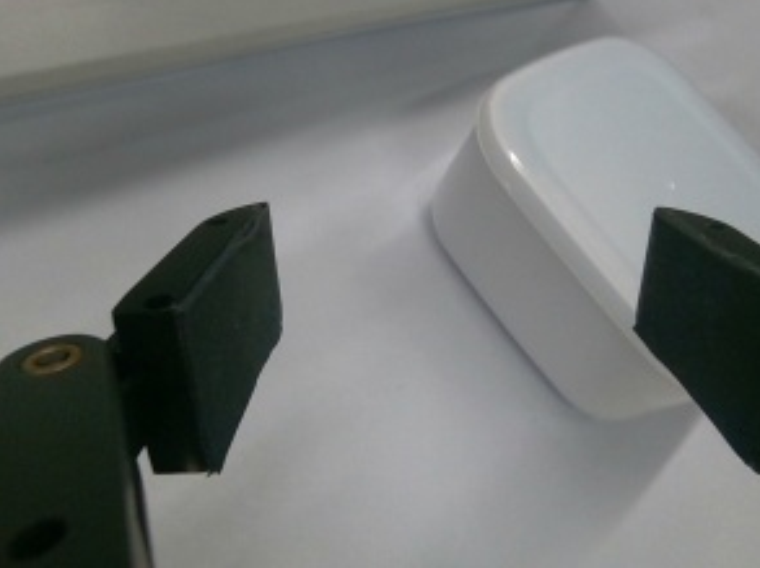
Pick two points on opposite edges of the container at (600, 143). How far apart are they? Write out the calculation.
True span ≈ 12.0 cm
Edge pixels: (499, 317), (728, 126)
Span in the image = √((728 − 499)² + (317 − 126)²) = 298 px
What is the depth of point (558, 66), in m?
0.20
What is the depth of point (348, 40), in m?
0.26
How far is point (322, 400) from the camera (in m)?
0.18
